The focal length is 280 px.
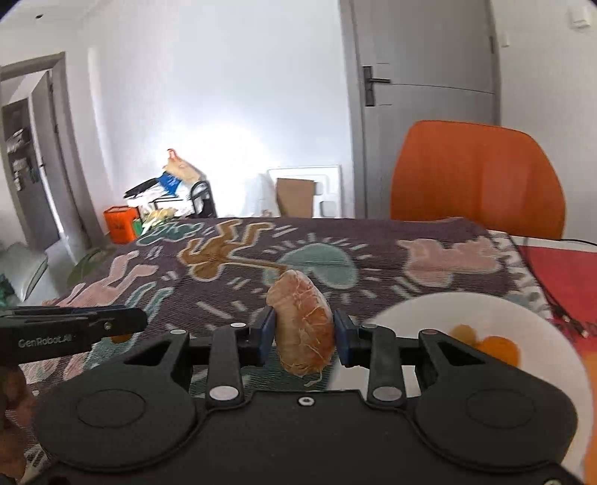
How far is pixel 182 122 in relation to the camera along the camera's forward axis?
1.691 metres

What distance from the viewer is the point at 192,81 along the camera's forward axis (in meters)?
1.521

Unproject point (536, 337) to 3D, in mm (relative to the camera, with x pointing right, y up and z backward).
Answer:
(194, -76, -165)

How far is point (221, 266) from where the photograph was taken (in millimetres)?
369

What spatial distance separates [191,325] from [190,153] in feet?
6.043

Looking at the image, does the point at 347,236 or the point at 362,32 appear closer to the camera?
the point at 347,236

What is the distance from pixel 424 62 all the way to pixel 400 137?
0.476 meters

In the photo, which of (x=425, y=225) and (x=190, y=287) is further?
(x=425, y=225)

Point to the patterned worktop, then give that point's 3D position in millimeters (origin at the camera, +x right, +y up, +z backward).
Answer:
(223, 283), at (-103, -45, -336)

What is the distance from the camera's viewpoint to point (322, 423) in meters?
0.048

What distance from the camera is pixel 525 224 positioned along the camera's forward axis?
1.737 feet

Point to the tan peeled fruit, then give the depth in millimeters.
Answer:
[303, 324], 122 millimeters

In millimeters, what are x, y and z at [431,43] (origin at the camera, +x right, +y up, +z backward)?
(679, 1105, -1096)

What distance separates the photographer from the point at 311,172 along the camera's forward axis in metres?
1.638

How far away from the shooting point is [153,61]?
58.21 inches

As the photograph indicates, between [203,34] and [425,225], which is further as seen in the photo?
[203,34]

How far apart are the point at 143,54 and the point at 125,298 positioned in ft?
7.054

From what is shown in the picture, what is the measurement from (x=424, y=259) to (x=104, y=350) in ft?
1.308

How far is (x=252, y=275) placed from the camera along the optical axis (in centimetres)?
34.6
